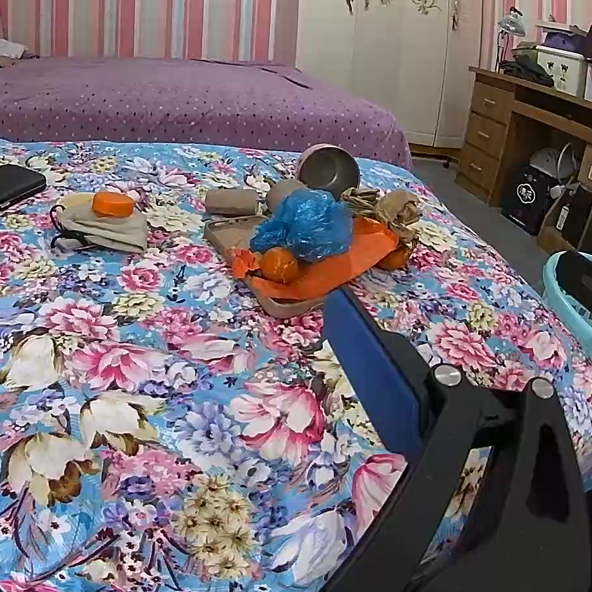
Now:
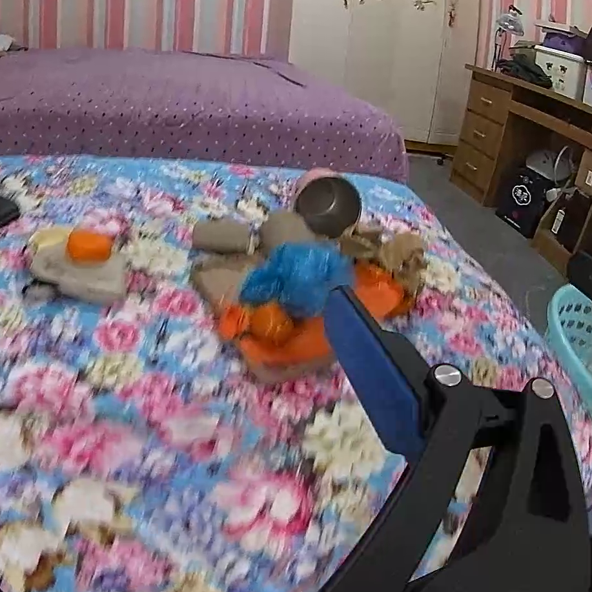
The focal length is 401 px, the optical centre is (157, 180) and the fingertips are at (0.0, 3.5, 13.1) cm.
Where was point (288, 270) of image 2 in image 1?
[292, 217]
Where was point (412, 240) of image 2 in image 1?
[405, 196]
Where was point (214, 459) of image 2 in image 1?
[231, 373]
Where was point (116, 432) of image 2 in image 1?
[140, 350]
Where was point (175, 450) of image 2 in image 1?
[195, 365]
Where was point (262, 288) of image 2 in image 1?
[269, 236]
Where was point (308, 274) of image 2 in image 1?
[310, 215]
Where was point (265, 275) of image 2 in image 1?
[272, 226]
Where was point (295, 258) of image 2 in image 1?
[297, 206]
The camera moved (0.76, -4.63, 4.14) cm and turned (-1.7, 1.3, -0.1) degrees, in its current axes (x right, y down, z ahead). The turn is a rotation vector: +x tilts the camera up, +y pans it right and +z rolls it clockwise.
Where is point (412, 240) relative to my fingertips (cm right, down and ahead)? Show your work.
In image 1: (405, 196)
Lens distortion: too large to triangulate
Depth ~ 28.8 cm
Right of the camera ~ 21.7 cm
Down from the camera ~ 5.1 cm
Offset = (right, down, depth) - fingertips = (21.7, 5.1, 28.8) - (0.0, 3.5, 13.1) = (21.7, 1.6, 15.7) cm
Would the fingertips close on that exact spot? no
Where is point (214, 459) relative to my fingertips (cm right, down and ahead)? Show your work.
In image 1: (231, 373)
Lens distortion: too large to triangulate
Depth ~ 18.4 cm
Right of the camera ~ 3.2 cm
Down from the camera ~ 15.7 cm
Offset = (right, down, depth) - fingertips = (3.2, 15.7, 18.4) - (0.0, 3.5, 13.1) = (3.2, 12.2, 5.3) cm
Would the fingertips close on that exact spot? no
